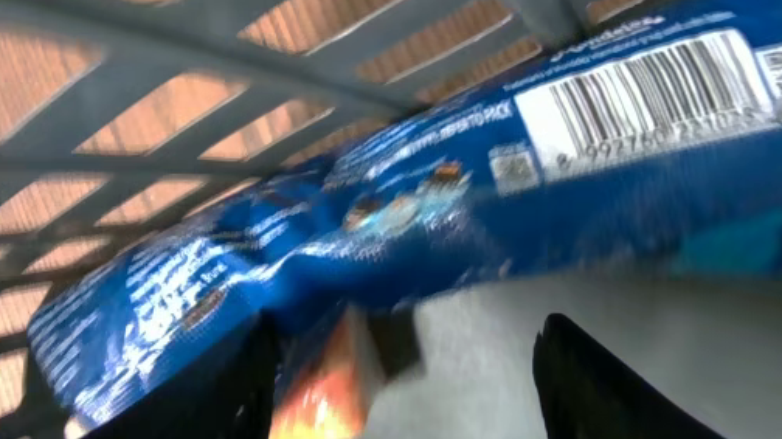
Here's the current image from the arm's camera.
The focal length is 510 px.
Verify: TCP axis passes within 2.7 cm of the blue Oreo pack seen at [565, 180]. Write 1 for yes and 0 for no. 0
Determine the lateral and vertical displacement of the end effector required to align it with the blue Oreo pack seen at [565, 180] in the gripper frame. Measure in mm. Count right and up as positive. (29, 32)
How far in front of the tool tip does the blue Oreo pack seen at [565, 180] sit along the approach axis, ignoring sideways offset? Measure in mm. 6
